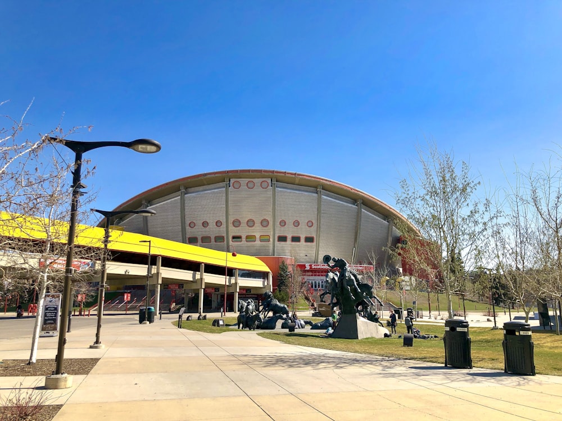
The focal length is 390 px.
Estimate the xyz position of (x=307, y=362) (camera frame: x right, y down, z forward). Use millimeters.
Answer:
(798, 4560, 11672)

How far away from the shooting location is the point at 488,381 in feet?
29.6

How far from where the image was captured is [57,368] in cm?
789

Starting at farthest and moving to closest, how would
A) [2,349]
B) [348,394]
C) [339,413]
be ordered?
[2,349] → [348,394] → [339,413]

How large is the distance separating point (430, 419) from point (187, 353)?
31.8ft

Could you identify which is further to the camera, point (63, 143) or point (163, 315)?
point (163, 315)

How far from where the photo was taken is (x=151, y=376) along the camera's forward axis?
9297mm

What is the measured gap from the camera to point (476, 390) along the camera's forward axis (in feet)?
26.6

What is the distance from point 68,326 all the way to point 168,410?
19437 mm

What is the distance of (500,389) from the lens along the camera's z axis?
324 inches

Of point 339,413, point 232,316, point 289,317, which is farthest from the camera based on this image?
point 232,316

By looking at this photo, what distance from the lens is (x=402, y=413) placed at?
634 cm

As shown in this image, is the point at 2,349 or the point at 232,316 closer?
the point at 2,349

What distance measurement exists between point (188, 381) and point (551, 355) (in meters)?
14.4

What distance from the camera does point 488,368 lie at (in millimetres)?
11086

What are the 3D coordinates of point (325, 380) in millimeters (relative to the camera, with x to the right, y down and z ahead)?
(1026, 3917, 8969)

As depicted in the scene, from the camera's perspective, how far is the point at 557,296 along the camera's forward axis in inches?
567

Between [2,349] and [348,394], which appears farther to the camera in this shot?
[2,349]

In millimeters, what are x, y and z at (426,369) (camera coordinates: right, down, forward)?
(4064, 4424, 10883)

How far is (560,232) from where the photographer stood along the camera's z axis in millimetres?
15516

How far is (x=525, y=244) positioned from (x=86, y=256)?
22570mm

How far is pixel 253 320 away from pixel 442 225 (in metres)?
14.9

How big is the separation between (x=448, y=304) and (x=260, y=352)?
27.1 ft
